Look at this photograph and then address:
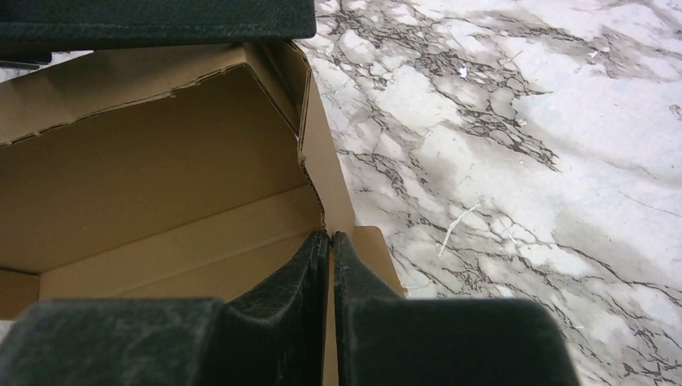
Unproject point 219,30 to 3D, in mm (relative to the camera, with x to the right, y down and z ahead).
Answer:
(-31, -40, 85)

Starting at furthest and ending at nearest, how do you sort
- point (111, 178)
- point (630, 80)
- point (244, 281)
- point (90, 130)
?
point (630, 80)
point (244, 281)
point (111, 178)
point (90, 130)

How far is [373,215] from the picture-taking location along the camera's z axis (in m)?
0.212

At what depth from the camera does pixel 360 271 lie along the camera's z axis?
0.097 m

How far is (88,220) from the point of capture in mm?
177

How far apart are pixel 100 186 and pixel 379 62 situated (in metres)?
0.197

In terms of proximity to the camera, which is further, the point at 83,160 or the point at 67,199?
the point at 67,199

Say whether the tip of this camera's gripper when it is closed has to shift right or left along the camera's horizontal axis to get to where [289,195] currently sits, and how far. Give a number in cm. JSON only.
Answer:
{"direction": "left", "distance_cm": 2.6}

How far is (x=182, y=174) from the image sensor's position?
162mm

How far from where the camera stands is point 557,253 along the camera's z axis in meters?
0.186

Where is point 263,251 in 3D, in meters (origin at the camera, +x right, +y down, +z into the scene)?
(-0.047, 0.033, 0.204)

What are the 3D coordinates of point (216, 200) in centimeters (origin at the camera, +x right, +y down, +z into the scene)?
(-7.1, 0.3, 19.5)

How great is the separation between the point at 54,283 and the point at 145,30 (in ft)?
0.704

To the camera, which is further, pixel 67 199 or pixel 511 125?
pixel 511 125

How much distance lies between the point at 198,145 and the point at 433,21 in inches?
8.43

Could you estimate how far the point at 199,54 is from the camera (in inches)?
3.96

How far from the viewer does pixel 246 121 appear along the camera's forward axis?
0.137 metres

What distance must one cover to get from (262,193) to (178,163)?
5.6 cm

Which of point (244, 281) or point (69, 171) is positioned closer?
point (69, 171)

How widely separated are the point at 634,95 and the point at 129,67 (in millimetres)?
274

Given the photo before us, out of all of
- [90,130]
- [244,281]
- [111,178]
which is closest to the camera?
[90,130]

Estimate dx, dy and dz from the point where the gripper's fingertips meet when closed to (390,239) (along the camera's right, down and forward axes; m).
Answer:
(0.033, 0.007, 0.055)

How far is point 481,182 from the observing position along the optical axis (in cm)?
20.9

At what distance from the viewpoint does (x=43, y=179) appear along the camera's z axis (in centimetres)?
14.0

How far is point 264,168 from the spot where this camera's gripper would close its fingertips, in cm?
5.4

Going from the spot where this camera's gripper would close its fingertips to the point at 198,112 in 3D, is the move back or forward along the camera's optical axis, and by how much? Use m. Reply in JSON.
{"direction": "back", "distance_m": 0.024}

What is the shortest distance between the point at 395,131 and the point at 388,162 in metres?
0.024
